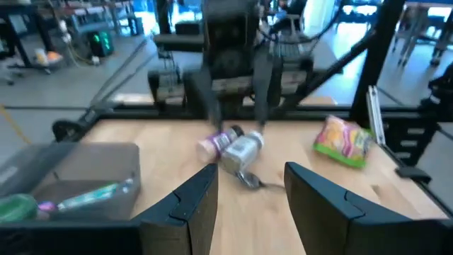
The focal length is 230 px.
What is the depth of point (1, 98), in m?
2.768
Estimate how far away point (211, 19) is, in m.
0.233
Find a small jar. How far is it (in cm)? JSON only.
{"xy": [213, 145], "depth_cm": 46.7}
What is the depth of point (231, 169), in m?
0.448
